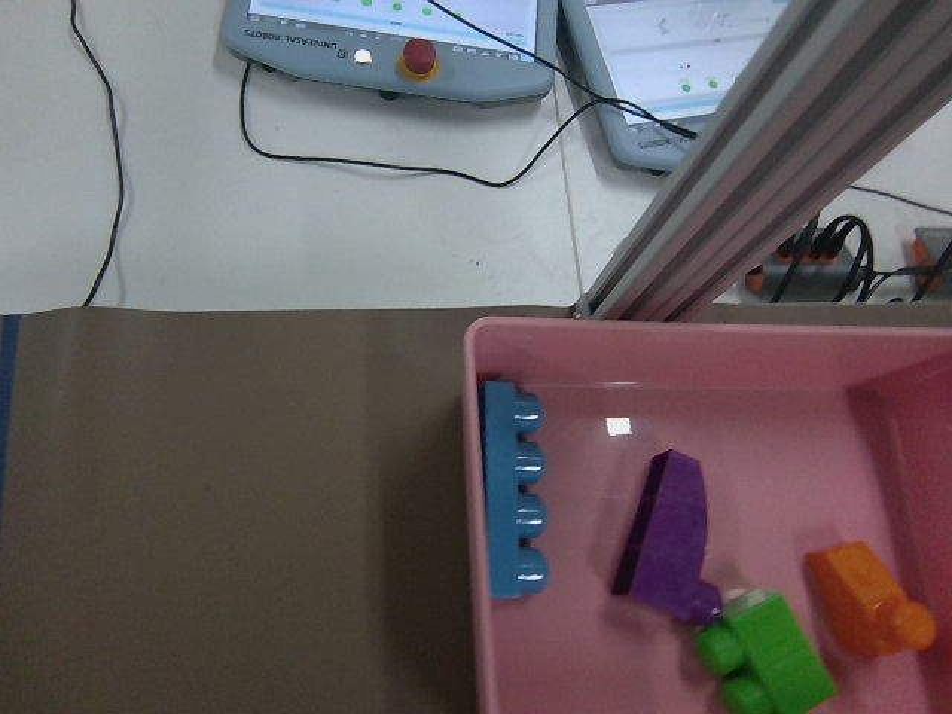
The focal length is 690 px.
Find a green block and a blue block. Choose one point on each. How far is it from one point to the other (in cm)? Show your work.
Green block: pixel (759, 647), depth: about 40.1 cm
Blue block: pixel (513, 461), depth: about 41.7 cm
Offset across the image: about 17.7 cm
Depth offset = 41.7 - 40.1 = 1.6 cm
Total distance = sqrt(offset across the image^2 + depth offset^2) = sqrt(17.7^2 + 1.6^2) = 17.8 cm
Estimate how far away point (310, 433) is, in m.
0.44
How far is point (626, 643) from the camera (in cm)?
42.3
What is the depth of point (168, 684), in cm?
38.6
